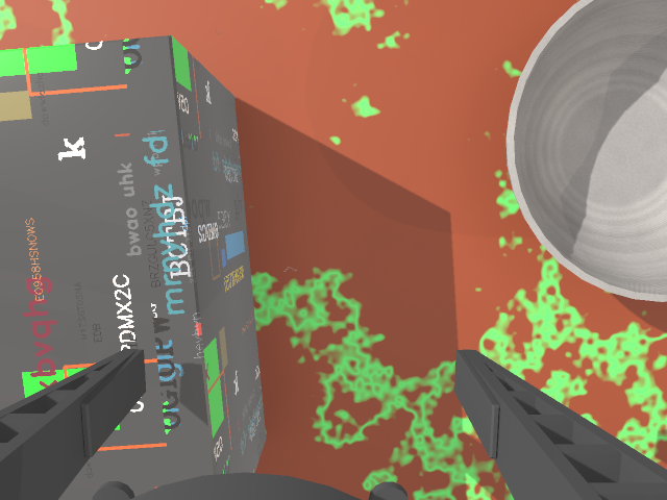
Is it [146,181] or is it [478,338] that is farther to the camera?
[478,338]

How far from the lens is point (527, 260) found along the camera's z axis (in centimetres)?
26.8

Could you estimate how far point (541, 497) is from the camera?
101mm

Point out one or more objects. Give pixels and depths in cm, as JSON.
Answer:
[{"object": "bowl", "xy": [597, 145], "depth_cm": 25.8}, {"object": "box", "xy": [129, 252], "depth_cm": 17.2}]

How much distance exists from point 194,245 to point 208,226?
22mm

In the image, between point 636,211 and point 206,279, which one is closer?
point 206,279

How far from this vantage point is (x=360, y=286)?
0.270m

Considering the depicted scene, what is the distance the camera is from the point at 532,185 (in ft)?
0.811

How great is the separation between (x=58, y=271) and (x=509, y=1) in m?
0.232

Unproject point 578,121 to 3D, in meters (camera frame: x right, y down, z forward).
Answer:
(0.119, -0.063, 0.257)

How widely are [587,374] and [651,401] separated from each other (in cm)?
3.7

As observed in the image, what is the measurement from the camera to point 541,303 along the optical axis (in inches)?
10.61

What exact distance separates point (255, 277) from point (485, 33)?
0.544 feet

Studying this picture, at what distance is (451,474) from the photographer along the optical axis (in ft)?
0.914

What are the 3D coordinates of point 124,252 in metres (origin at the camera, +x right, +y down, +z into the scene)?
(-0.068, 0.001, 0.172)

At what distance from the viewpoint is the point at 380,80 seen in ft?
0.856

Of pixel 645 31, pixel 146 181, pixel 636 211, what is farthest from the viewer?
pixel 636 211

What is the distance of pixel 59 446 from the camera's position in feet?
0.381
